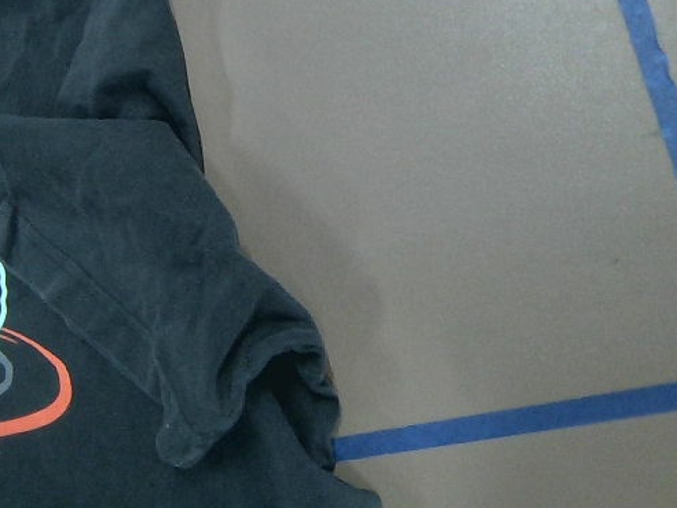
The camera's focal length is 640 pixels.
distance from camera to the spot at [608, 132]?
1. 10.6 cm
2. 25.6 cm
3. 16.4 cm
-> 2
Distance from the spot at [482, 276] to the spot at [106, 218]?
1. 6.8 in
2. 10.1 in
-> 1
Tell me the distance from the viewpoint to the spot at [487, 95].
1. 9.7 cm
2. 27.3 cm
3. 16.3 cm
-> 2
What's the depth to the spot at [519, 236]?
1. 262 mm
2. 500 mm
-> 1
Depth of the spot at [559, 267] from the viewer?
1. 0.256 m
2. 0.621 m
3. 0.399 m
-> 1
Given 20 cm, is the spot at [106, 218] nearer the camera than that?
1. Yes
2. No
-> 2
